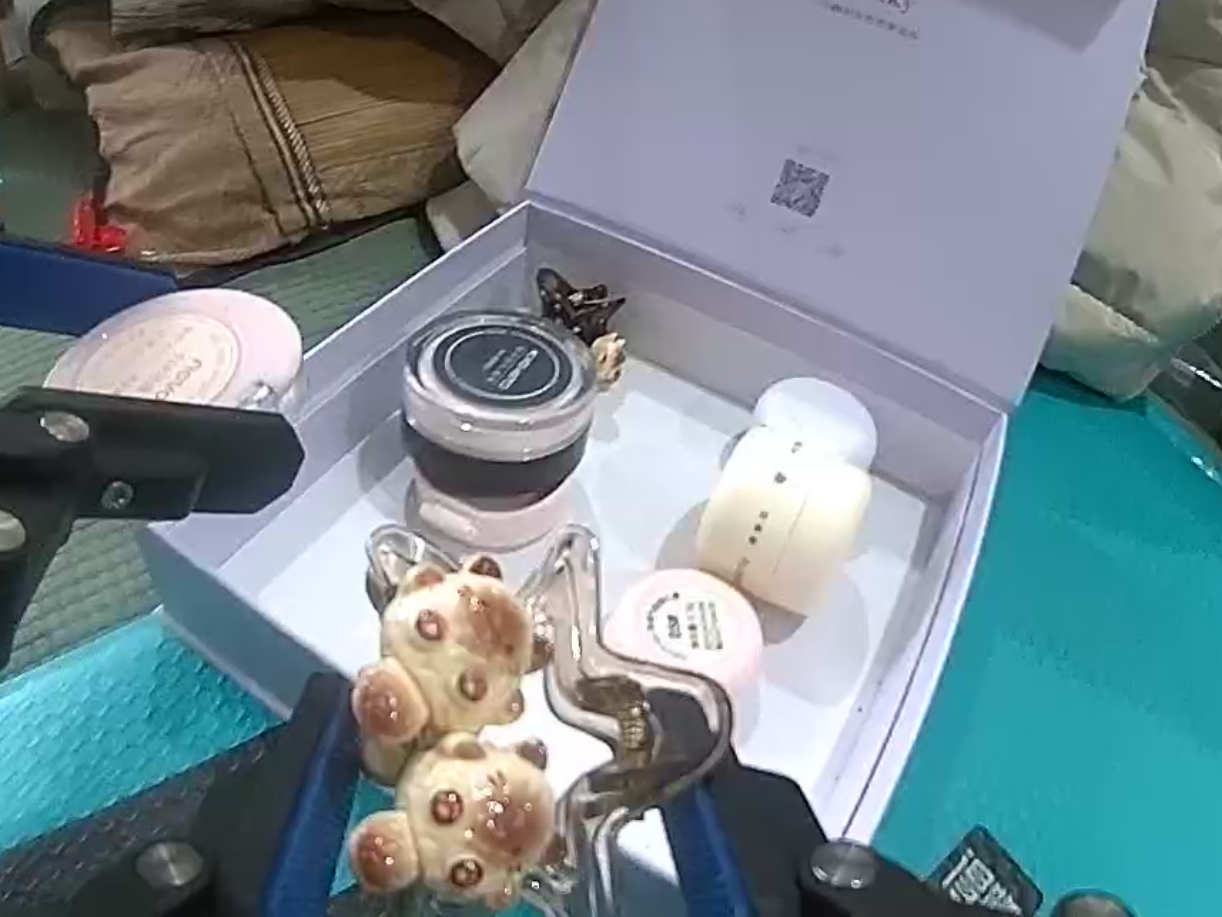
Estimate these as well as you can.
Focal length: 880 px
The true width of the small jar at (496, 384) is 2.5 inches.
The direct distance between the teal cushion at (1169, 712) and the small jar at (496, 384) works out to 11.6 inches.
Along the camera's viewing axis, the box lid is 11.5 inches out.
